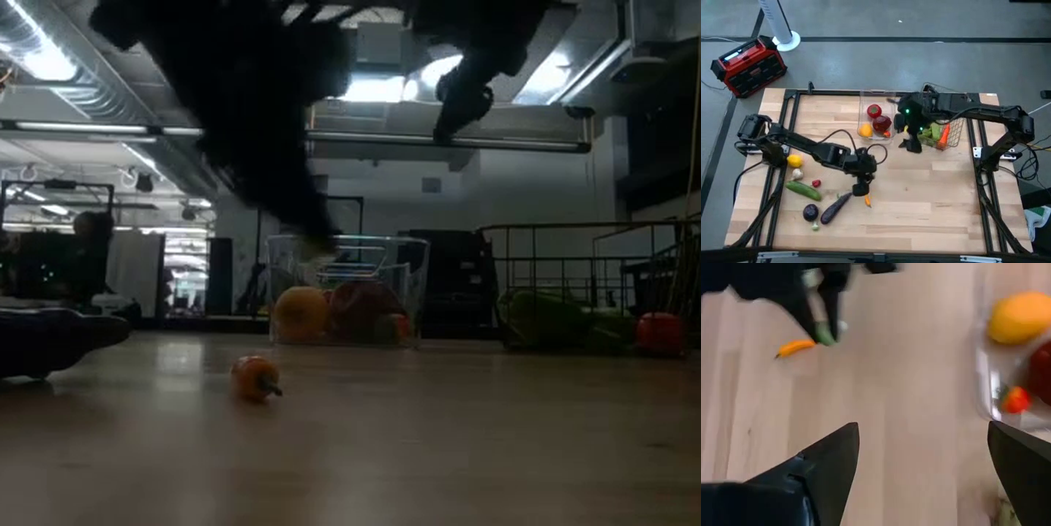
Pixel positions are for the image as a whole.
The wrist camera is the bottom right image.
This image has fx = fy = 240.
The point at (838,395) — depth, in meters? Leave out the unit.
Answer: 0.340
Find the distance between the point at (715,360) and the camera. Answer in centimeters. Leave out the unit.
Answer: 40.5
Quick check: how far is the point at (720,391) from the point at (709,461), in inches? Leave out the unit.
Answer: 4.2
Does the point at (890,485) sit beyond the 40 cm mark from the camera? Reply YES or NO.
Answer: NO
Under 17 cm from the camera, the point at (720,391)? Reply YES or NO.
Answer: NO
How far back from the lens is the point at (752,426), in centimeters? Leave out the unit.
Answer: 36.9
